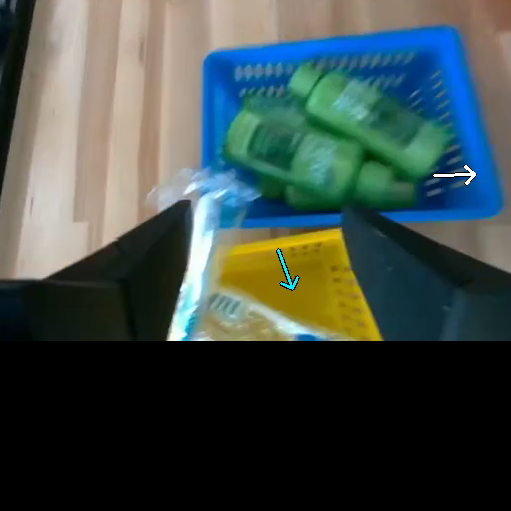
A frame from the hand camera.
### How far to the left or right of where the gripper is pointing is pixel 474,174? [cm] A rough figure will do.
Right: 11 centimeters

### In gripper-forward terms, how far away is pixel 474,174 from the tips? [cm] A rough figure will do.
5 centimeters

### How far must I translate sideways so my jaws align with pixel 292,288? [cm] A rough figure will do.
Right: 2 centimeters

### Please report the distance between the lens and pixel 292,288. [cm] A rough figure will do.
20 centimeters

